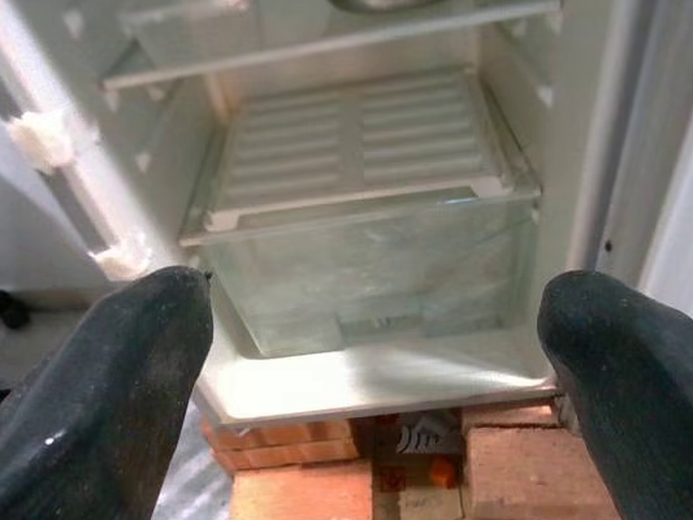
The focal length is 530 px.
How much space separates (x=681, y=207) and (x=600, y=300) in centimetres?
28.4

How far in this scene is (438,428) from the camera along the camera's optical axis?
0.870 meters

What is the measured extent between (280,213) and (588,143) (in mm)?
301

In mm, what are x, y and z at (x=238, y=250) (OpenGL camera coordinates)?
(-120, 11, -588)

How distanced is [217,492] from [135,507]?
0.885 metres

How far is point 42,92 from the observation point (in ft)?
1.254

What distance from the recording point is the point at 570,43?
41.1 cm

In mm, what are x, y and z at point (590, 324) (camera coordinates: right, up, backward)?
(39, -10, -84)

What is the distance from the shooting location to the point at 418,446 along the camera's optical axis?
33.64 inches

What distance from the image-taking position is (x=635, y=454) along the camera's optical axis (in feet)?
0.241

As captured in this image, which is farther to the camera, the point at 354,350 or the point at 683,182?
the point at 354,350

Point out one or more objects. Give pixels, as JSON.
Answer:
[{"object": "clear crisper drawer", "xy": [369, 268]}]

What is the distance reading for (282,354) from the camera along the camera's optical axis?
72.1 centimetres

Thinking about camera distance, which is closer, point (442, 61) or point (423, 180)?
point (423, 180)

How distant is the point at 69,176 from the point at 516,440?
1.841 ft

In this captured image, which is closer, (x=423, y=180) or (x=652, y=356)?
(x=652, y=356)

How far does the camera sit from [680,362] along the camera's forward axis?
0.216ft

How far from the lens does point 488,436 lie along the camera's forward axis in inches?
25.74
